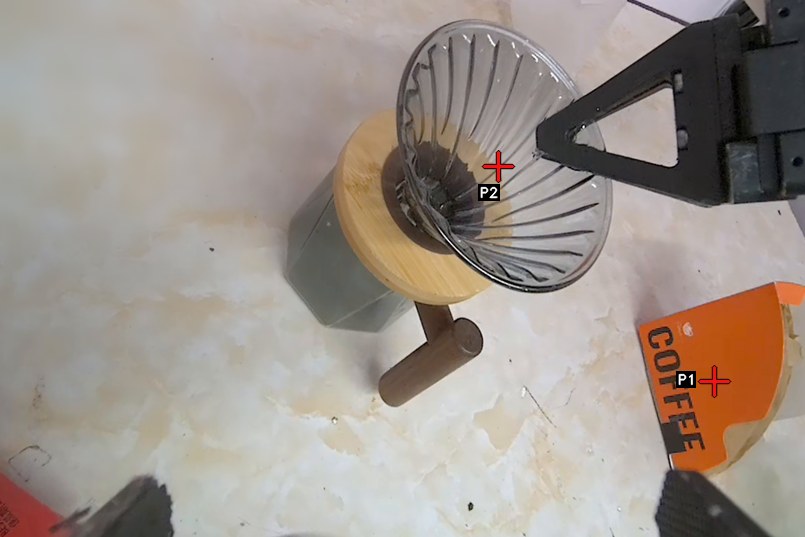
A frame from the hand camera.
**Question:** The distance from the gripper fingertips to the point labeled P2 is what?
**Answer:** roughly 18.6 cm

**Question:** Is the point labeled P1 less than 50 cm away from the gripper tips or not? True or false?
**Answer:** true

